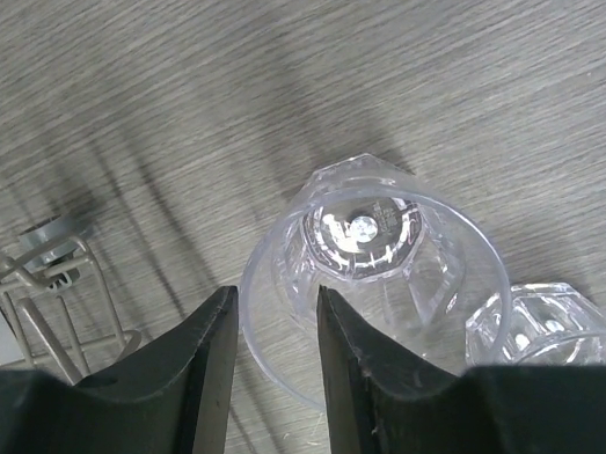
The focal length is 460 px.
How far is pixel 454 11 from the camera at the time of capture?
0.622 ft

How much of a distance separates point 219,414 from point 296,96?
148mm

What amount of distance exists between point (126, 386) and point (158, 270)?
0.597 feet

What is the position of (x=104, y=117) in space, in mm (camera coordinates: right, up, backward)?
(-95, 53, -215)

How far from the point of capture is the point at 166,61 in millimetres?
204

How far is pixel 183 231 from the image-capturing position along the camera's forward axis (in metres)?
0.233

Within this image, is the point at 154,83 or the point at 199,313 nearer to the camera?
the point at 199,313

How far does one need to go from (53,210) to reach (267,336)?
133mm

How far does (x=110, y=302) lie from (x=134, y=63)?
128mm

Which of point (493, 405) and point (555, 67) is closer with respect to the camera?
point (493, 405)

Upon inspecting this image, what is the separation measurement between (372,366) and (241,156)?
0.504 feet

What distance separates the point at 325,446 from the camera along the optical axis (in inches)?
10.91

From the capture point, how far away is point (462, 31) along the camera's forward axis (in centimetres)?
19.2

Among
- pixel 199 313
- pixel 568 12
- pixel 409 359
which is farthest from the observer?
pixel 568 12

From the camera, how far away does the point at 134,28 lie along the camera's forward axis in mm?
200

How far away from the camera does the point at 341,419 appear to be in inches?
3.24

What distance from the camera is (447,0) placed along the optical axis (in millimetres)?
189

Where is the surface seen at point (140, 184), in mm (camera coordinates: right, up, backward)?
(-82, 21, -226)

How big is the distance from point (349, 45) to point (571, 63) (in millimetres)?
92

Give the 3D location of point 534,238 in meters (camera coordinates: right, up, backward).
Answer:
(0.110, -0.005, -0.220)

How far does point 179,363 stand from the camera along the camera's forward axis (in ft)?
0.270

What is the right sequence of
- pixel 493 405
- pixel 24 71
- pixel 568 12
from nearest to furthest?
1. pixel 493 405
2. pixel 568 12
3. pixel 24 71

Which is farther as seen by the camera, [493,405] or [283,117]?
[283,117]
